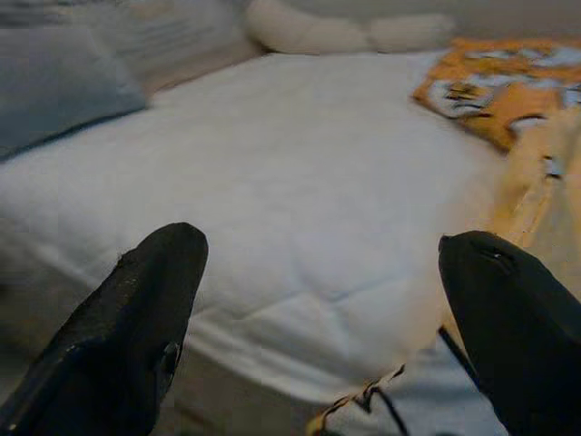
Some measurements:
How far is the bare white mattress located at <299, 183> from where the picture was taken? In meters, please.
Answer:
0.550 m
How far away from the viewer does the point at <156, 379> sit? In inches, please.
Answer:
2.8 in
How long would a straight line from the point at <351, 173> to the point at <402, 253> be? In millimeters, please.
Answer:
198 mm
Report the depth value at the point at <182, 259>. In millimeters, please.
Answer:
86 mm
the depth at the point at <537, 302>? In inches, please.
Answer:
2.6 in
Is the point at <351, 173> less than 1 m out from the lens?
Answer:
Yes
